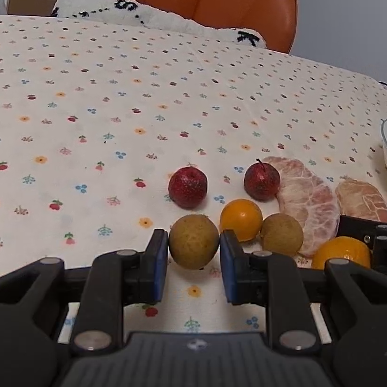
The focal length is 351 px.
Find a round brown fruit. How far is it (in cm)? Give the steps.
Location: (193, 241)
Edge pixels: (194, 214), (194, 270)
Size in pixels = 270 - 214 = 56 px
Physical size ~ 2.5 cm
Distance from the camera = focal length * physical size / size in pixels = 351 * 2.5 / 56 = 15.7 cm
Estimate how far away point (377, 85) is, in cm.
60.7
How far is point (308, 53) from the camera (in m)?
1.531
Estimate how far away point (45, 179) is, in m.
0.196
